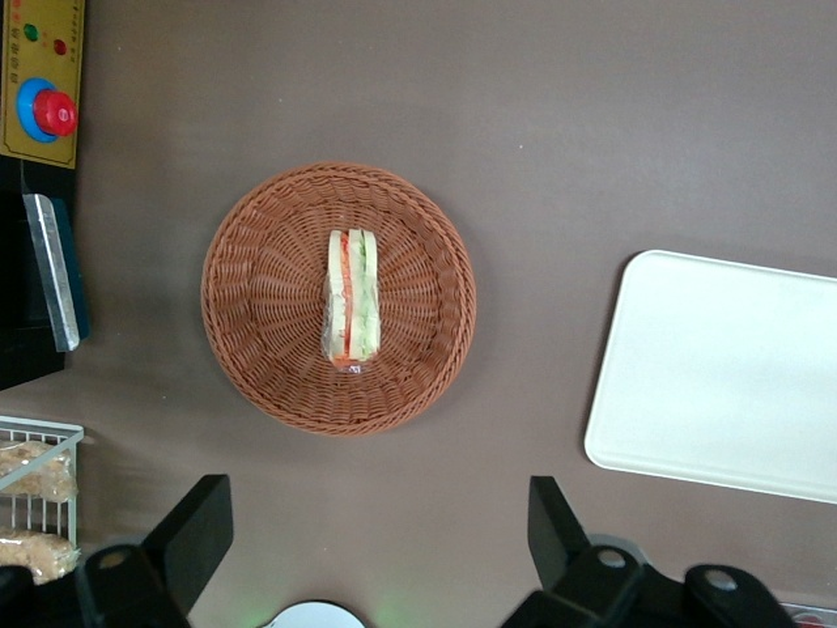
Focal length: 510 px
The straight-line distance between the tray at pixel (719, 373) and the sandwich at pixel (351, 296) is 435 millimeters.
The length of the sandwich at pixel (351, 296) is about 148 millimeters.
To fit around the basket at pixel (263, 329), the fingers should spread 293 millimeters.
The sandwich at pixel (351, 296) is roughly 51 millimeters across.
